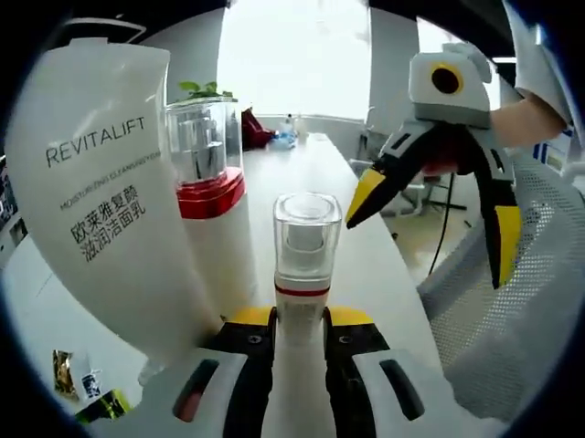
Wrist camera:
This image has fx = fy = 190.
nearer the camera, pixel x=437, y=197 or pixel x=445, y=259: Pixel x=445, y=259
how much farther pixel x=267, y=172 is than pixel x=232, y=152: 42.7 cm
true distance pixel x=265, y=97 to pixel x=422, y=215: 235.0 cm
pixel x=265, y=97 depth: 189.9 cm
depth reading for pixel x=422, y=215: 201.9 cm
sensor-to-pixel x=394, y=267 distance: 21.6 cm
